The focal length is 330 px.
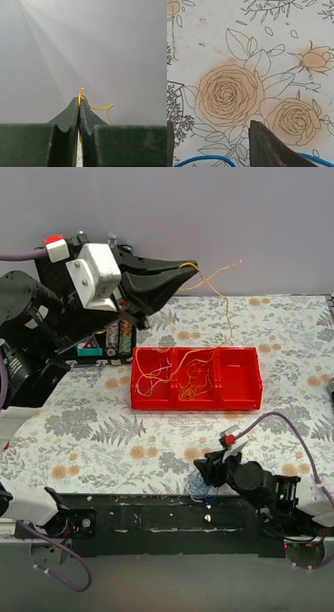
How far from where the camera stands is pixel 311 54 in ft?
0.648

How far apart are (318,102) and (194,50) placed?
83 mm

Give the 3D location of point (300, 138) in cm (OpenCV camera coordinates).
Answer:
(2.6, 2.9, 18.1)

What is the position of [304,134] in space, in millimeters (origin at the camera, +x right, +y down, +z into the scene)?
(28, 27, 181)

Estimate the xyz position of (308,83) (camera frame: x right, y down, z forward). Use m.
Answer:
(0.032, 0.000, 0.191)

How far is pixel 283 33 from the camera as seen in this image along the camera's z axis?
0.206m

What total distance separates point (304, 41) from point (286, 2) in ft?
0.099

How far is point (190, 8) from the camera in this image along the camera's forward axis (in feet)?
0.734

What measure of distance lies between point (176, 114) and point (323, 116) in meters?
0.084

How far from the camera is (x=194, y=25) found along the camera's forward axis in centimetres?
21.8

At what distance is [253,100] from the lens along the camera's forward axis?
7.58 inches

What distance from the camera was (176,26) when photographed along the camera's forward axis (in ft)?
0.721

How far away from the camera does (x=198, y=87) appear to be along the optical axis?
0.658 feet

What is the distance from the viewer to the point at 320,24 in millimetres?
204

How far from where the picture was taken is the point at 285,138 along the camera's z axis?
18.2 cm
